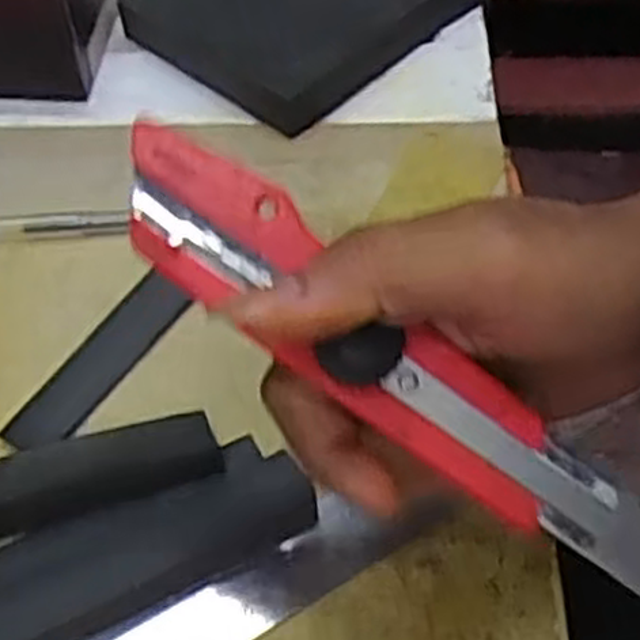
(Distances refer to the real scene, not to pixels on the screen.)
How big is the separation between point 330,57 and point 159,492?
236 mm

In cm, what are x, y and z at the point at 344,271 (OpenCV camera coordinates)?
(0.5, -1.1, 22.9)

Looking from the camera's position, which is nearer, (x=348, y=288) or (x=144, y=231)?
(x=348, y=288)

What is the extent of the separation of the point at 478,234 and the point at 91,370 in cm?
19.6

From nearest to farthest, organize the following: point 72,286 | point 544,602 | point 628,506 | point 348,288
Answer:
point 348,288
point 628,506
point 544,602
point 72,286

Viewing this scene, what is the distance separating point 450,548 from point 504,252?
0.135 meters

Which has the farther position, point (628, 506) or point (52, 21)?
point (52, 21)

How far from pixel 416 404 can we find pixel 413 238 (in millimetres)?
45

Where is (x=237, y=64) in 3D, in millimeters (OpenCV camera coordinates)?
(-39, -117, 484)

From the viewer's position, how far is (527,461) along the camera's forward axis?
0.253 metres

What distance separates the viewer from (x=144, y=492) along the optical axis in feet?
1.116

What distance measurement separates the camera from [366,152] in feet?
1.540

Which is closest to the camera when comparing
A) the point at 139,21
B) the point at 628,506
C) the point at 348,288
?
the point at 348,288

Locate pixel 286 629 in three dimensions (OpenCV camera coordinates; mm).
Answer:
(-11, 100, 316)

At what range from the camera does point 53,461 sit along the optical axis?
0.338m

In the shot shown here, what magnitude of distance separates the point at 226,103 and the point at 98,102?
0.210ft

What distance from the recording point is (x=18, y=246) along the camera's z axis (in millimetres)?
433

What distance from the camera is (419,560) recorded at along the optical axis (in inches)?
12.96

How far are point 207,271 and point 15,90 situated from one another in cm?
29.4

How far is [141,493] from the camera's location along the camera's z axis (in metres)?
0.340

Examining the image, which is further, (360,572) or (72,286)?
(72,286)

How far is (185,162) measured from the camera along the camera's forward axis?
0.851 ft

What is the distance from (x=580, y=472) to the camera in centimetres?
25.3
